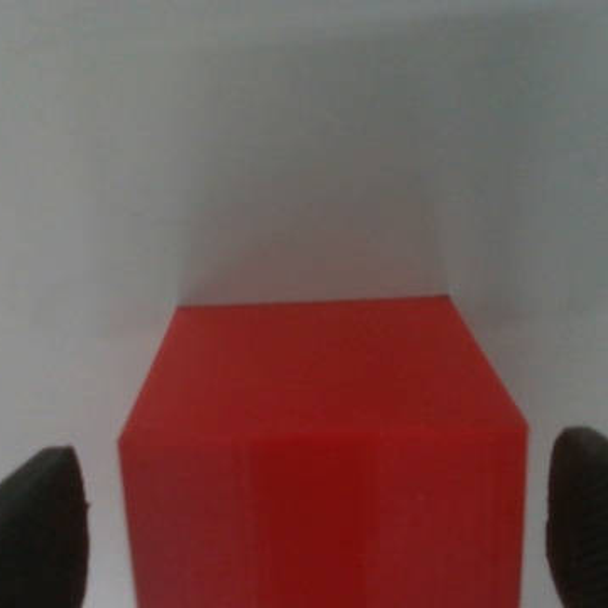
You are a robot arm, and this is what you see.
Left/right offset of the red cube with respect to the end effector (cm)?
0.2 cm to the left, more or less.
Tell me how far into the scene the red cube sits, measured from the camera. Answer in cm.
Around 9.2 cm.
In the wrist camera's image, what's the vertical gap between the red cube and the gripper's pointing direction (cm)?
Go 2.2 cm up.
